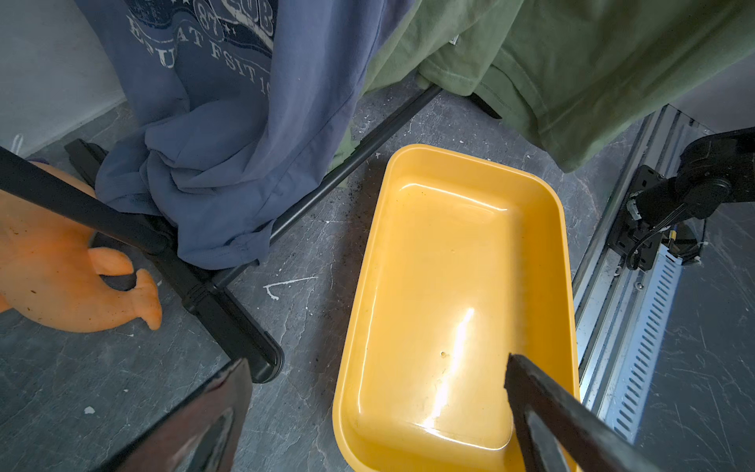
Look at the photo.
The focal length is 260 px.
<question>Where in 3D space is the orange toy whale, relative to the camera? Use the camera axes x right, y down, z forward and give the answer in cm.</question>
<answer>(-29.8, 8.1, 27.2)</answer>
